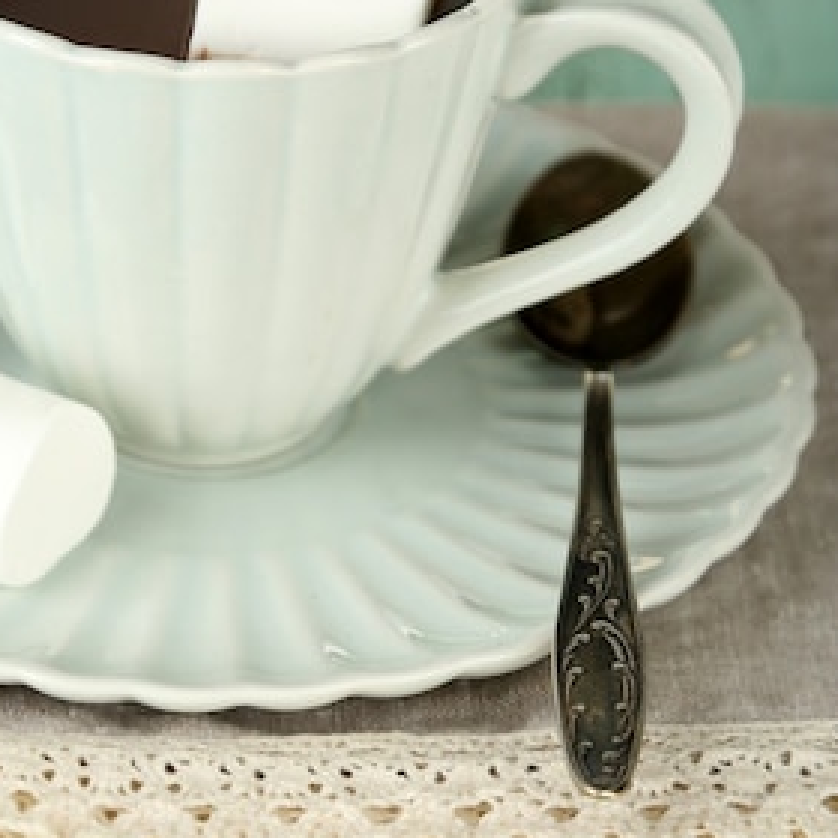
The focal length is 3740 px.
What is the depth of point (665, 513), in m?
0.466
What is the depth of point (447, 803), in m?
0.431
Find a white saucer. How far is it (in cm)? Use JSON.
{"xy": [234, 549], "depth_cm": 46.3}
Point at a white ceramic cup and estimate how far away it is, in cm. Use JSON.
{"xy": [267, 163], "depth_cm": 44.0}
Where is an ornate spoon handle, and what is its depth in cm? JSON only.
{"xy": [600, 618], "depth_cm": 44.1}
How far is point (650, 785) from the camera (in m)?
0.436
